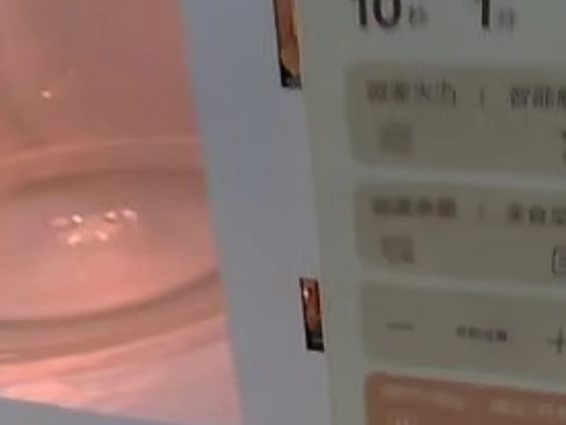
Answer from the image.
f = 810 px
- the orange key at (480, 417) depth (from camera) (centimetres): 19.8
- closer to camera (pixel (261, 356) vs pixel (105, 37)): pixel (261, 356)
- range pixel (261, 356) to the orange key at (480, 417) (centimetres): 6.4
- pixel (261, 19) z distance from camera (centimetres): 18.0
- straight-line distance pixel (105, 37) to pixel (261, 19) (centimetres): 35.1
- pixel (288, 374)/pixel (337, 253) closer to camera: pixel (337, 253)
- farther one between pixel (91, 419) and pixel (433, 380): pixel (91, 419)
